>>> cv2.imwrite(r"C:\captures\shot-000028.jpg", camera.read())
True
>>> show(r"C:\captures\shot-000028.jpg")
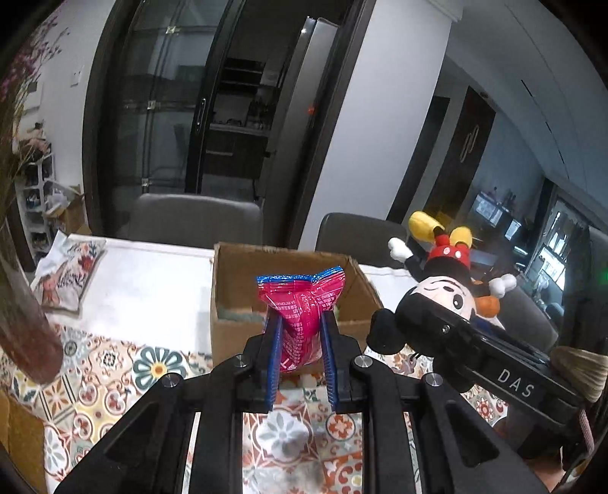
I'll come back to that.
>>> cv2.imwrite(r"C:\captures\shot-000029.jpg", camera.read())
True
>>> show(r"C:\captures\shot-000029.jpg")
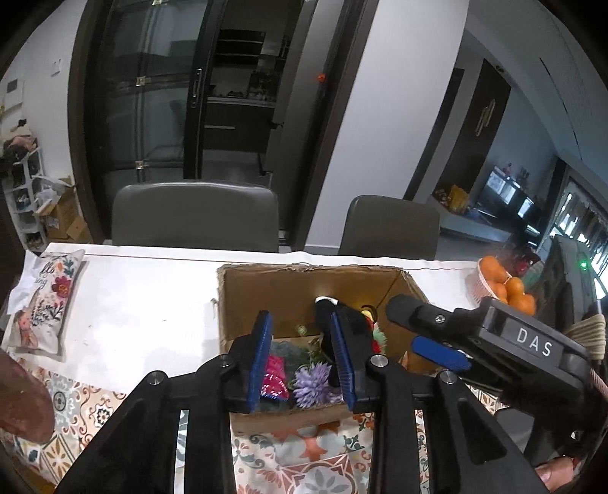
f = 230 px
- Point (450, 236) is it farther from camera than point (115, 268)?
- yes
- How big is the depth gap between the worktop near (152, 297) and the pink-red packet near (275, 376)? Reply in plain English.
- Subtracting the depth of the pink-red packet near (275, 376) from that of the worktop near (152, 297) gives 11.6 cm.
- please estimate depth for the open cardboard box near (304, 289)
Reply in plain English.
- Judging by eye, the open cardboard box near (304, 289) is 26.1 cm from the camera.
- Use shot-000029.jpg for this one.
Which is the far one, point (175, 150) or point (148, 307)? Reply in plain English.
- In terms of distance to the camera, between point (175, 150) and point (148, 307) the larger belongs to point (175, 150).
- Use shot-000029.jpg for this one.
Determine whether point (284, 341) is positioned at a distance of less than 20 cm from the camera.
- no
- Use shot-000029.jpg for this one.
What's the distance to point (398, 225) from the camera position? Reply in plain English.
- Measured from the camera, point (398, 225) is 60.5 cm away.
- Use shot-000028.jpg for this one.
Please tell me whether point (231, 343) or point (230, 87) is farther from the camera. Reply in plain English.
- Depth comparison of point (231, 343) and point (230, 87): the farther is point (230, 87).
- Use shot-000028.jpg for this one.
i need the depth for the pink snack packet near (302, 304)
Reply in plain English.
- The camera's distance to the pink snack packet near (302, 304) comes out to 11.7 cm.
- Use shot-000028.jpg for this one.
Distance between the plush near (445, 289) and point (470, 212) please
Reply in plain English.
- Going straight from the plush near (445, 289) to point (470, 212) covers 344.7 cm.
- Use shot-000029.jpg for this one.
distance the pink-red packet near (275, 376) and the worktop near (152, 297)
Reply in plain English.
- Straight-line distance, the pink-red packet near (275, 376) to the worktop near (152, 297): 25.7 cm.
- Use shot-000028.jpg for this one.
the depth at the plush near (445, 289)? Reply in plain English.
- The plush near (445, 289) has a depth from the camera of 14.0 cm.
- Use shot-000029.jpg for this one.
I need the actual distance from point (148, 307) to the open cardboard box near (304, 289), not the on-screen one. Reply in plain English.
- From point (148, 307) to the open cardboard box near (304, 289) it is 26.2 cm.
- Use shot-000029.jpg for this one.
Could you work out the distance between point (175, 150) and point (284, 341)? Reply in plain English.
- The vector from point (175, 150) to point (284, 341) has a length of 125.4 cm.
